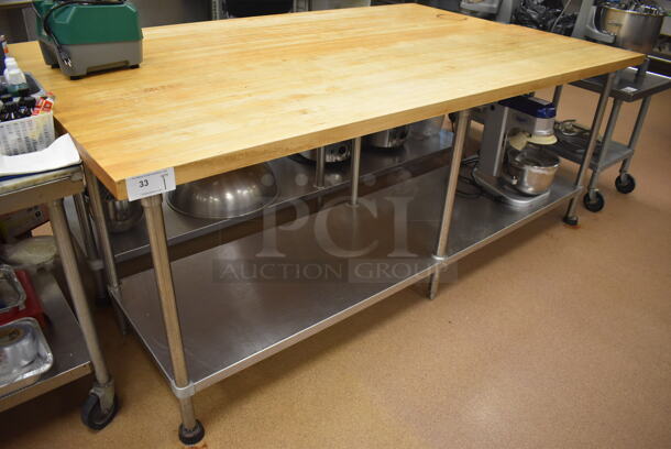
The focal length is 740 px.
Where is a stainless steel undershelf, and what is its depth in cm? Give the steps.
Location: (308, 254)
Endpoints: (140, 337), (569, 182)
Apparent size = √((569 − 140)² + (337 − 182)²) = 456 px
Real size ≈ 186.9 cm
Depth = focal length × real size / apparent size = 740 × 186.9 / 456 = 303.3 cm
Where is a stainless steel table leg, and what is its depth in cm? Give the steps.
Location: (169, 314)
Endpoints: (150, 197), (194, 444)
Apparent size = √((194 − 150)² + (444 − 197)²) = 251 px
Real size ≈ 77.3 cm
Depth = focal length × real size / apparent size = 740 × 77.3 / 251 = 227.9 cm
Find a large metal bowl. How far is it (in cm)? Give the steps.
Location: (226, 194)
Endpoints: (169, 205), (276, 184)
Apparent size = √((276 − 169)² + (205 − 184)²) = 109 px
Real size ≈ 50.9 cm
Depth = focal length × real size / apparent size = 740 × 50.9 / 109 = 345.6 cm
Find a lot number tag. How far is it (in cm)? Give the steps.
Location: (151, 184)
Endpoints: (128, 190), (174, 177)
Apparent size = √((174 − 128)² + (190 − 177)²) = 48 px
Real size ≈ 13.0 cm
Depth = focal length × real size / apparent size = 740 × 13.0 / 48 = 200.4 cm
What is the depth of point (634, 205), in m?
4.201
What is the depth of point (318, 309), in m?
2.820
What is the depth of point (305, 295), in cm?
291.0
